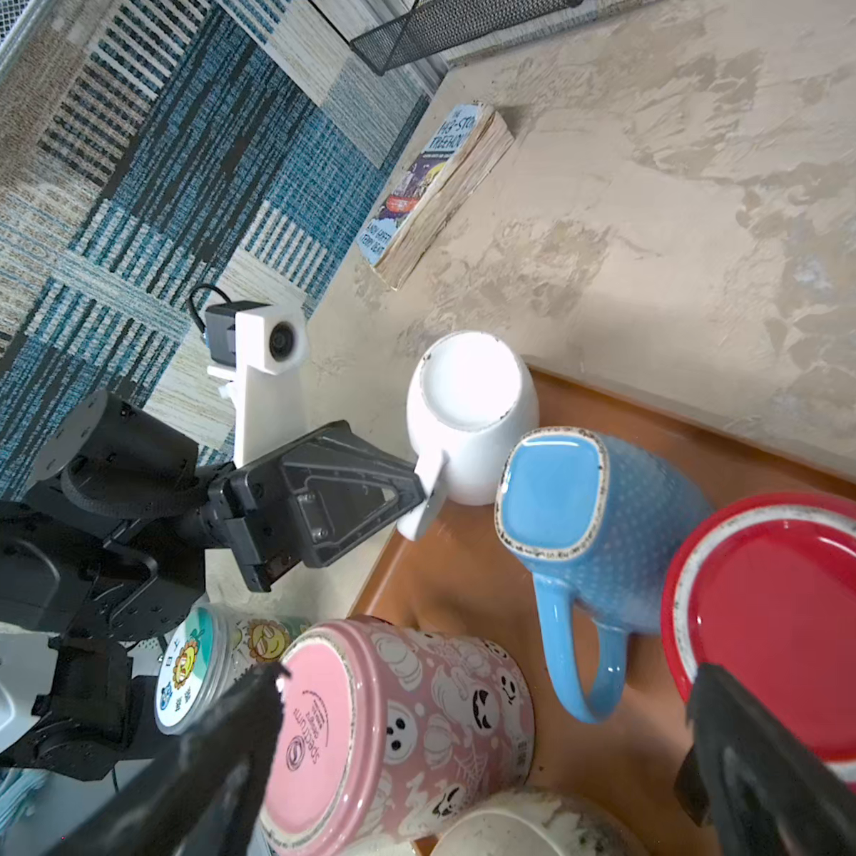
Question: If the white mug at <470, 423>'s image x-coordinate (increasing rightward) were mistakenly reported using the upside-down red mug at <817, 637>'s, would the value be too small or too large?
Answer: too large

Question: If someone denied that the white mug at <470, 423> is farther from the camera than the upside-down red mug at <817, 637>, would they be right or wrong?
Answer: wrong

Question: If I'm looking into the lens and want the white mug at <470, 423> moved next to the upside-down red mug at <817, 637>, do I move it to my left or right?
Answer: left

Question: Using a camera frame where z increases straight out from the lens, is the z value of the upside-down red mug at <817, 637> larger than that of the white mug at <470, 423>?
Answer: no

